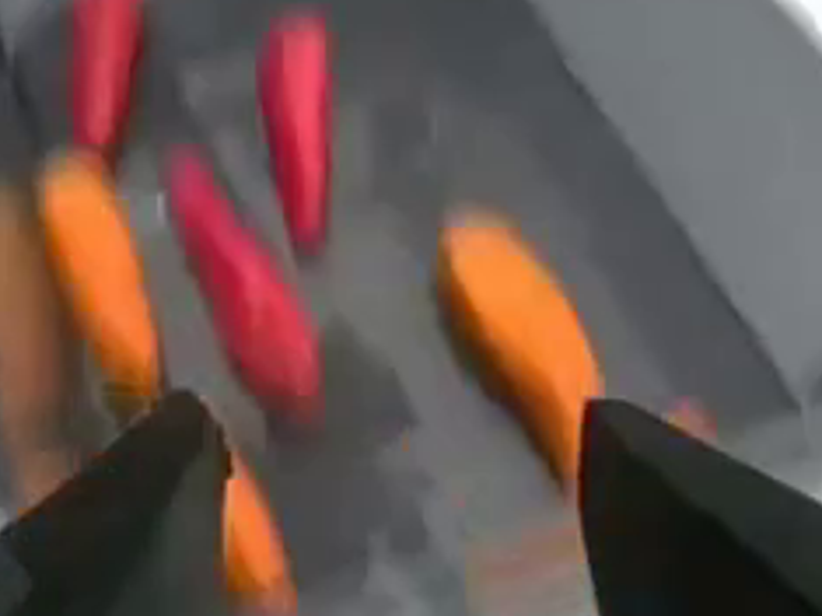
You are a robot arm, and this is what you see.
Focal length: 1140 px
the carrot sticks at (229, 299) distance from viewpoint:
217 mm.
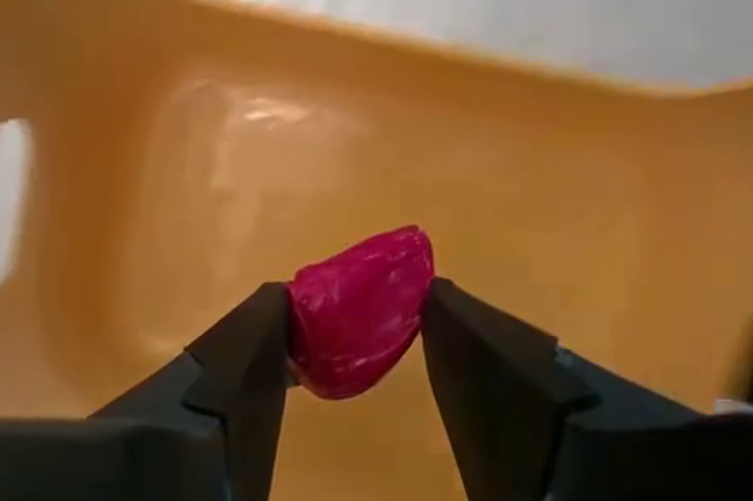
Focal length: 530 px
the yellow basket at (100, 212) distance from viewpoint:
186 mm.
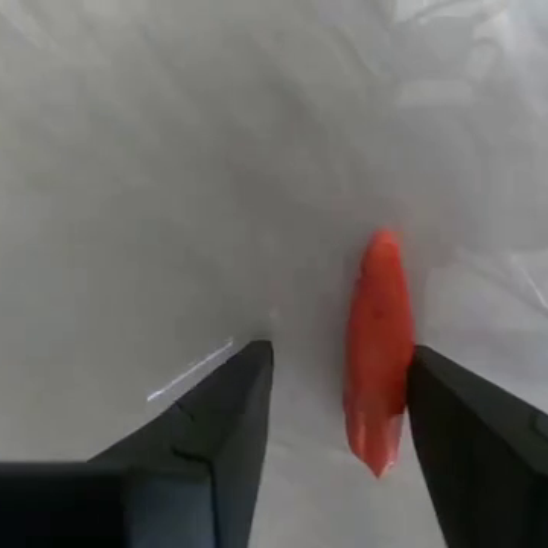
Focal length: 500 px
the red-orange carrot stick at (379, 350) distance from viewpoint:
96 mm.
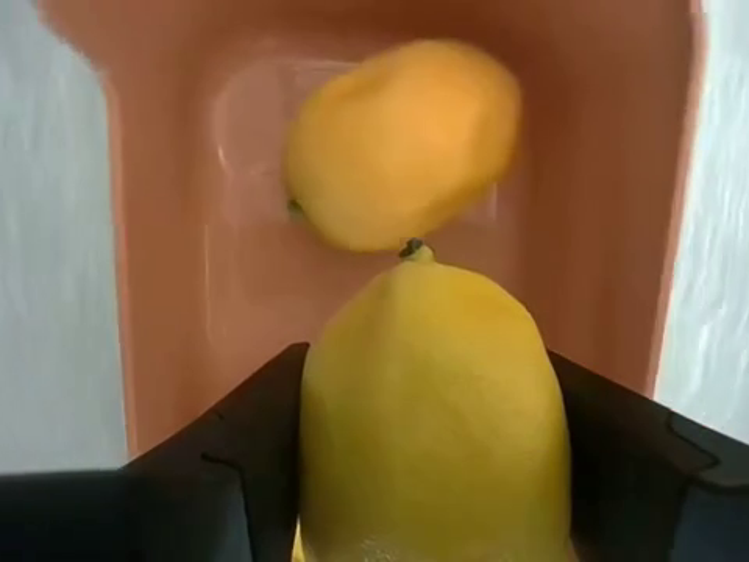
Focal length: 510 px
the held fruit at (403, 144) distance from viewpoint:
135 mm.
